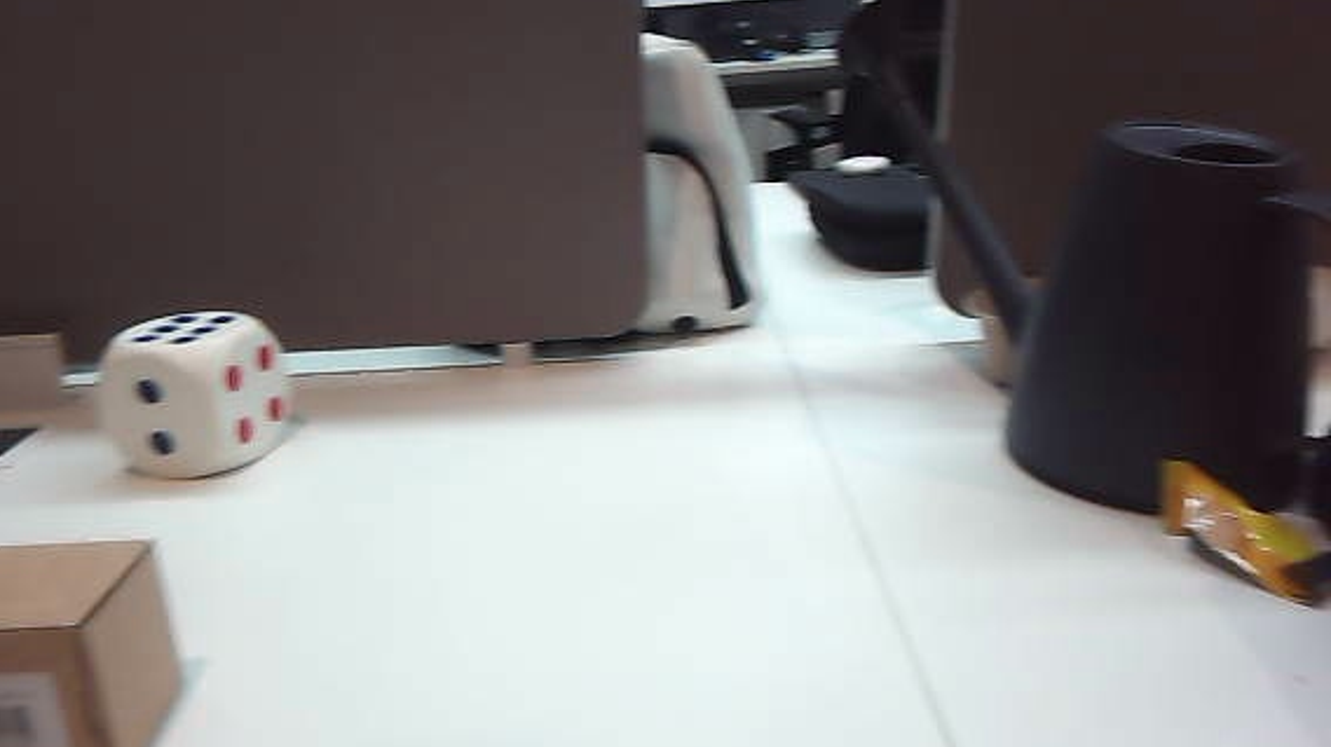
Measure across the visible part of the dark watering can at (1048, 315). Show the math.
Real size ≈ 16.0 cm
Edges: (1007, 423), (1121, 126)
Size in the image = √((1121 - 1007)² + (423 - 126)²) = 318 px
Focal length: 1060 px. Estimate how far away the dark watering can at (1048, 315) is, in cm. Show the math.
Distance from the camera = focal length × real size / size in the image = 1060 × 16.0 / 318 = 53.3 cm
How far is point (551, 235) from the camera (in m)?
0.743
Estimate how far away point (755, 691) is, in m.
0.407
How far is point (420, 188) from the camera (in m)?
0.731
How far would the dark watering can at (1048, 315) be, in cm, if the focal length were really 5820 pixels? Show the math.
Distance from the camera = focal length × real size / size in the image = 5820 × 16.0 / 318 = 292.8 cm
